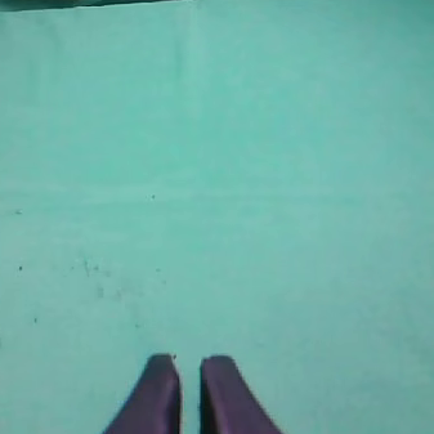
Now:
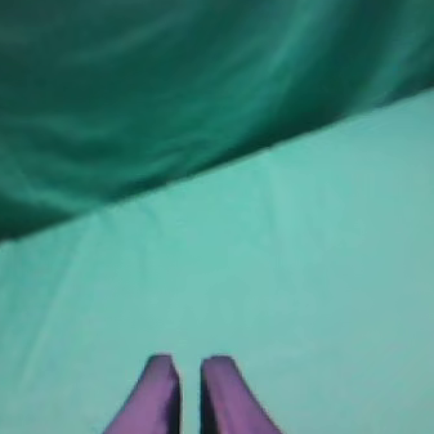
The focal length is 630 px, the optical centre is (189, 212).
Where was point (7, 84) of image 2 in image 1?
out of view
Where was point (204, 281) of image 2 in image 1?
[93, 108]
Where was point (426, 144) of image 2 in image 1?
[350, 34]
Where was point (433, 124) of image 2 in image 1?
[361, 17]
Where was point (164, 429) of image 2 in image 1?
on the gripper
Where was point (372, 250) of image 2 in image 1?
[272, 118]
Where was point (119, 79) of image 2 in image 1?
out of view
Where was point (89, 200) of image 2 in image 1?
out of view
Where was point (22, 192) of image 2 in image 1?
out of view
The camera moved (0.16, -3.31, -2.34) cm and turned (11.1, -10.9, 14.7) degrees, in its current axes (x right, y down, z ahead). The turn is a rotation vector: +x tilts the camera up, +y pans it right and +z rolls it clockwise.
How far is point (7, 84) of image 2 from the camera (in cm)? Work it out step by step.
In image 1: out of view, so can't triangulate
Depth by eye ~ 76.1 cm
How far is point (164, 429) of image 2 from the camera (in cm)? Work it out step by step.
In image 1: it moves with the camera, so can't triangulate
Depth by eye ~ 8.7 cm
